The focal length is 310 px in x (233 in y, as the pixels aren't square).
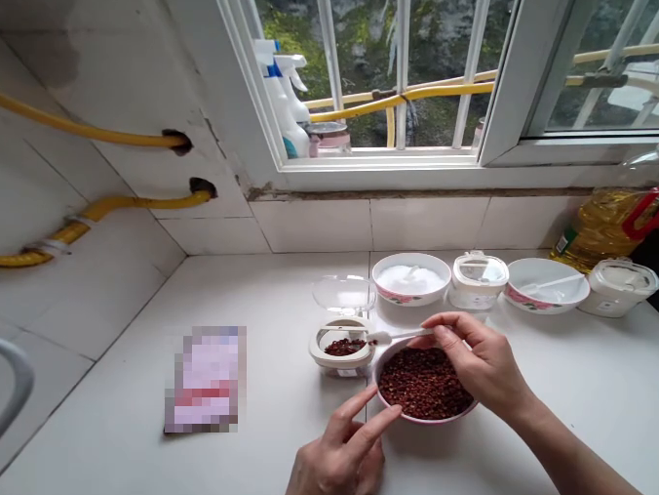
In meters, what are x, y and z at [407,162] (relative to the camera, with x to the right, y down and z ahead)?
(0.133, -0.189, 0.519)

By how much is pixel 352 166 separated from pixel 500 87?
0.249 meters

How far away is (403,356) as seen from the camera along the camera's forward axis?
0.351 m

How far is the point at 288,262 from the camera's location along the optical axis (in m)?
0.613

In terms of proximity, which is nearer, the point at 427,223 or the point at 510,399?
the point at 510,399

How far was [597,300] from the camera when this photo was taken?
0.368 m

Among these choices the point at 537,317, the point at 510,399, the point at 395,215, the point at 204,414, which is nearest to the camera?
the point at 510,399

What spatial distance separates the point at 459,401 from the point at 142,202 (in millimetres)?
578

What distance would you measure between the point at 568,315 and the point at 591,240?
6.62 inches

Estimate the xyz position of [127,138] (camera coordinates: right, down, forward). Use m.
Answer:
(-0.239, -0.174, 0.449)

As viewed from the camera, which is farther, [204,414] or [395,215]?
[395,215]

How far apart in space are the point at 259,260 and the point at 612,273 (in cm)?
59.2

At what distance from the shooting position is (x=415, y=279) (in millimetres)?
437

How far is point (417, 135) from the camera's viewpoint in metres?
7.320

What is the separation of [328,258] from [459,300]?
0.274m

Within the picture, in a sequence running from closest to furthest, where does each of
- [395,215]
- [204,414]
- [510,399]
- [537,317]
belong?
[510,399] < [204,414] < [537,317] < [395,215]

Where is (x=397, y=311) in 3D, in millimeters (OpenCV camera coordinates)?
(105, 131, 454)

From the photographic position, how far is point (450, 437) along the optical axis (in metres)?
0.283

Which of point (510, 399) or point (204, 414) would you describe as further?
point (204, 414)

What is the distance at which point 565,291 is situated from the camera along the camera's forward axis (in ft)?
1.327

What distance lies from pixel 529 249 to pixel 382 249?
11.75 inches

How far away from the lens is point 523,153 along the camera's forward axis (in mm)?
443

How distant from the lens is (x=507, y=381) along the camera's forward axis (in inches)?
8.47
